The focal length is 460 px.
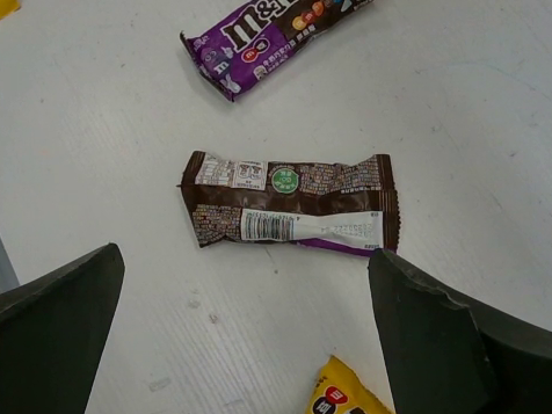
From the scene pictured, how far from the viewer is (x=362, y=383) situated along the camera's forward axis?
259 millimetres

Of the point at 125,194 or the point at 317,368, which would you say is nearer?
the point at 317,368

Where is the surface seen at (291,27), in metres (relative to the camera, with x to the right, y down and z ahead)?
(0.010, -0.114, 0.288)

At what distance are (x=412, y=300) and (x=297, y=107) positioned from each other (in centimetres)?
21.0

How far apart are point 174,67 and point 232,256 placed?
0.461 ft

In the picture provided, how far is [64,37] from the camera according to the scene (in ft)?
1.10

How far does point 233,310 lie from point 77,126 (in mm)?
172

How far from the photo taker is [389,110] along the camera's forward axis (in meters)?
0.29

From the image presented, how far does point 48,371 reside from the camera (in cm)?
9.8

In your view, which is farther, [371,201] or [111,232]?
[111,232]

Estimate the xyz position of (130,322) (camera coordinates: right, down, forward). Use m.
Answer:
(-0.092, 0.073, 0.284)

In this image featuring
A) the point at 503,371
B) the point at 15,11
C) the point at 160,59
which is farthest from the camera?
the point at 15,11

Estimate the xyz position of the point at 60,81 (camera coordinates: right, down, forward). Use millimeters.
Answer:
(-158, -92, 328)

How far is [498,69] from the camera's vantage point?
28.7 centimetres

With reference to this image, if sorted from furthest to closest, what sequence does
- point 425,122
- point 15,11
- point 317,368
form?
point 15,11, point 425,122, point 317,368

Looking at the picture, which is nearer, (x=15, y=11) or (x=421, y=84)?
(x=421, y=84)

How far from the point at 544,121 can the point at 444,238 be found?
0.309ft

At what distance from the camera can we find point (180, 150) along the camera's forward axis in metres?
0.30

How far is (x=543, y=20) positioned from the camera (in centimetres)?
28.9

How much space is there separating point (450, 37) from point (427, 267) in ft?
0.49

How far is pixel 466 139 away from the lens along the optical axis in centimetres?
28.0

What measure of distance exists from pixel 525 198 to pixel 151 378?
0.816ft

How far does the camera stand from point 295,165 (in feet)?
0.92
